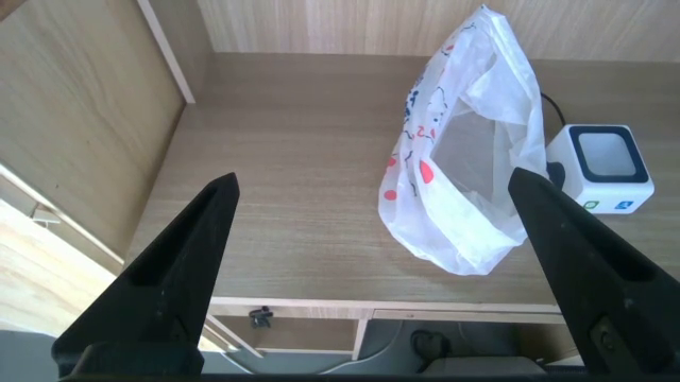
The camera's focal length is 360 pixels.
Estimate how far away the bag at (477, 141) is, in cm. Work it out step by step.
Physical size: about 20.3 cm
Endpoints: (405, 119), (546, 163)
Apparent size = sqrt((546 - 405)^2 + (163 - 119)^2) = 148 px
Depth = focal length * physical size / apparent size = 360 * 20.3 / 148 = 49.4 cm
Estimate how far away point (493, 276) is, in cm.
41.7
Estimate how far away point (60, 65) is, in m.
0.35
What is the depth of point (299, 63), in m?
0.63
